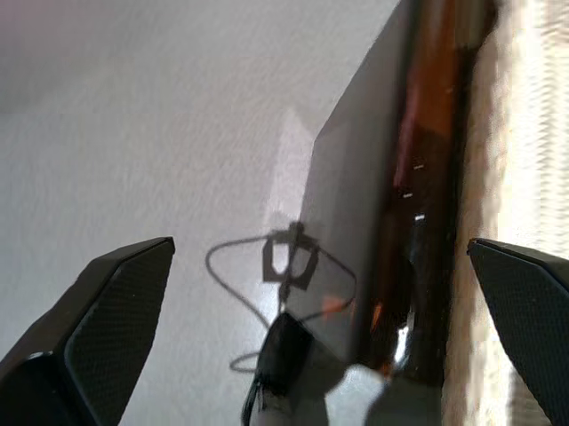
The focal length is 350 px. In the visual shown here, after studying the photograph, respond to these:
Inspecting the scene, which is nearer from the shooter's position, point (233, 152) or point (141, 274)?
point (141, 274)

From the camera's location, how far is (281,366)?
1.726 ft

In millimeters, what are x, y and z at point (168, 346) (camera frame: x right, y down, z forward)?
(-179, 206, 541)

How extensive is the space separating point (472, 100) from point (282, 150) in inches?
14.73

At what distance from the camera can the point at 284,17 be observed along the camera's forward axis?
0.602 m

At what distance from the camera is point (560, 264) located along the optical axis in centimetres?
7.7

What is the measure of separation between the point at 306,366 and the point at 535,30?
0.491m

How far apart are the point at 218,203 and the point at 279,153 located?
0.128 m

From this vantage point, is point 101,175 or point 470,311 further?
point 101,175

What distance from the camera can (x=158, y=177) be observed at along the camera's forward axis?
571 millimetres

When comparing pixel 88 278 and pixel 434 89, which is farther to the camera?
pixel 434 89

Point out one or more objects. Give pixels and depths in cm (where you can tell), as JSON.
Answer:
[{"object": "thin cable", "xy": [284, 296]}, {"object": "dark glossy panel", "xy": [391, 222], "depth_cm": 21.8}]

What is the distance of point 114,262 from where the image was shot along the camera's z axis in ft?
0.274

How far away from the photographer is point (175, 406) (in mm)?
531

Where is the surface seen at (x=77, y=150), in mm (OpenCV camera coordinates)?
(-349, -112, 588)

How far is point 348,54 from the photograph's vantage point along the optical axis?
1.914 ft

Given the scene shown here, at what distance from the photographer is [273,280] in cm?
54.1

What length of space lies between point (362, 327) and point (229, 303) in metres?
0.359
